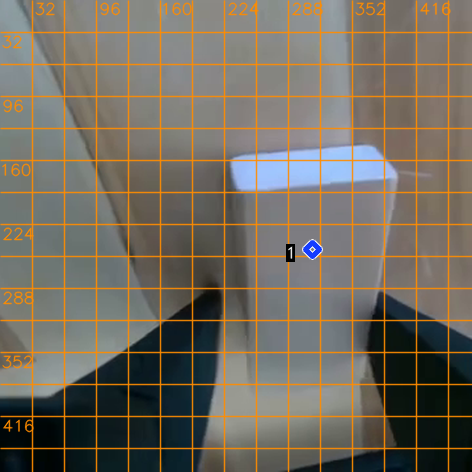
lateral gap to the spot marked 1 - 0.1 centimeters to the right
